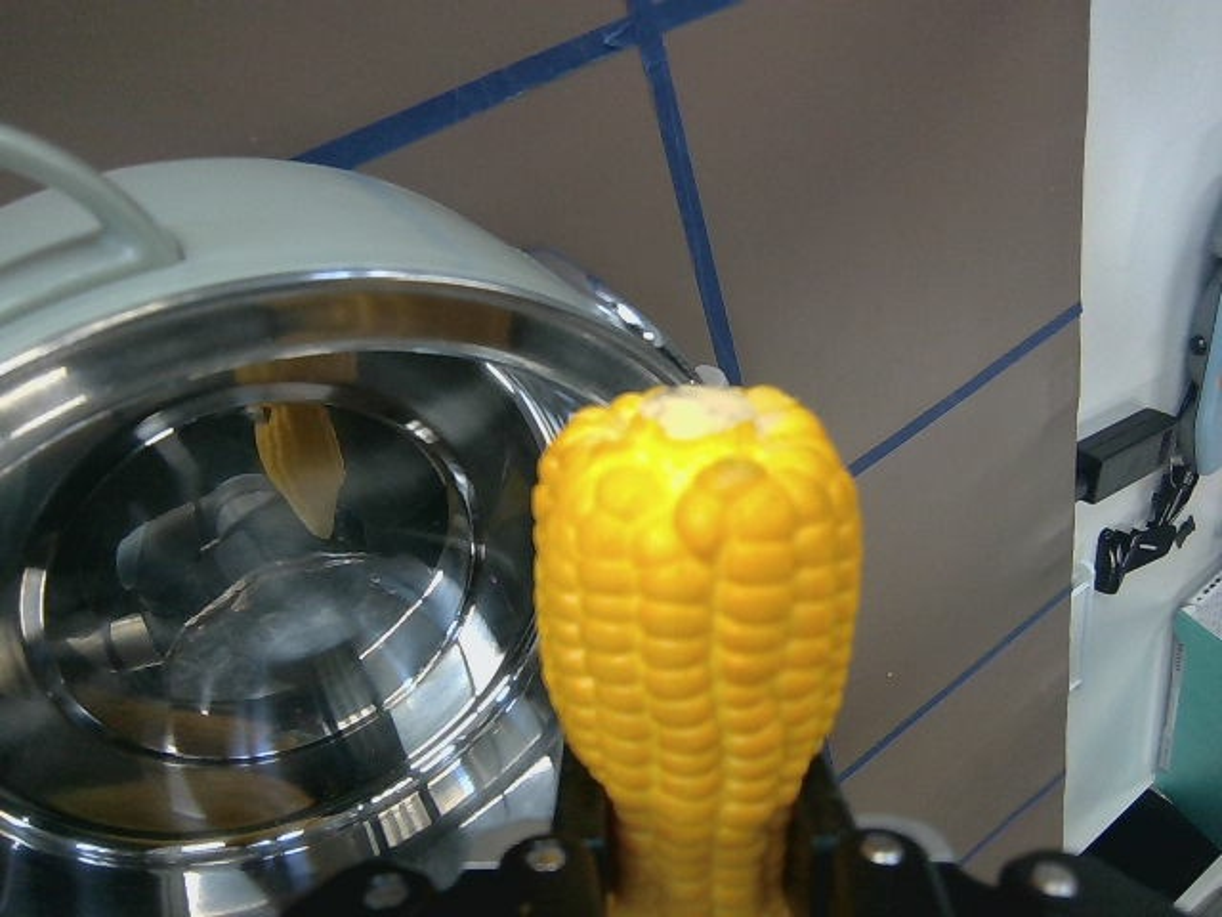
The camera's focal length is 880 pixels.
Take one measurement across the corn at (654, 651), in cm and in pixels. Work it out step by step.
Physical size ≈ 4.3 cm
Opposite edges: (541, 651), (850, 651)
Size in the image = 850 - 541 = 309 px
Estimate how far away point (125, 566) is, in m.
0.251
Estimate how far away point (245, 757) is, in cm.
29.1
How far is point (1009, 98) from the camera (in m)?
0.412
